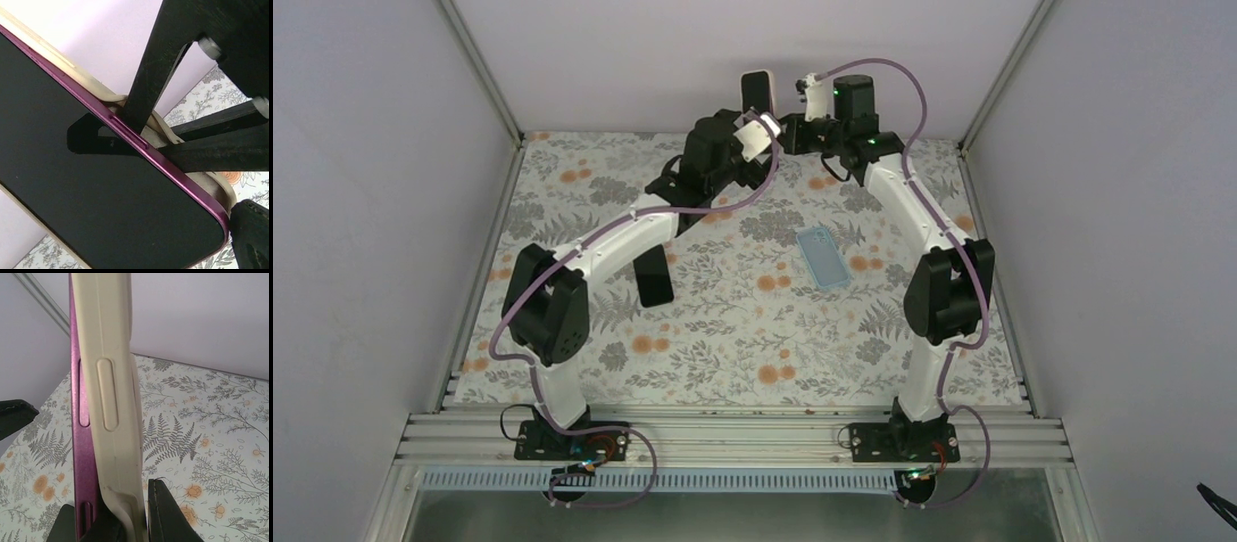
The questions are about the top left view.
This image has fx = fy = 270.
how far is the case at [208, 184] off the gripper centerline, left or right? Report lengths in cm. right by 3.9 centimeters
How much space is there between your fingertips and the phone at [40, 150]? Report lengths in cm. 3.9 centimeters
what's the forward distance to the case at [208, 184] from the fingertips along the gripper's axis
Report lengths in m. 0.009 meters
